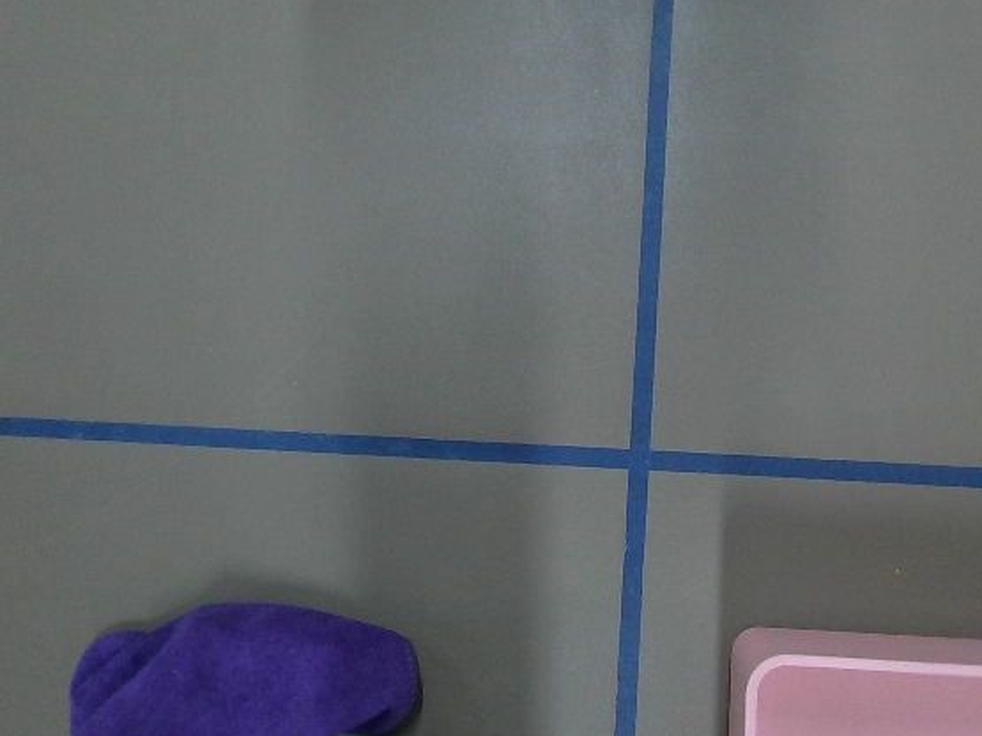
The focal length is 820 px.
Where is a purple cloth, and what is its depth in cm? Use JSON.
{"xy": [202, 715], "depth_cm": 37.4}
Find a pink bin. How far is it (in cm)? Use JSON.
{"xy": [871, 735], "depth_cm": 38.8}
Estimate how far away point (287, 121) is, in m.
0.430
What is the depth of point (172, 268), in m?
0.429
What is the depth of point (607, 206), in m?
0.417
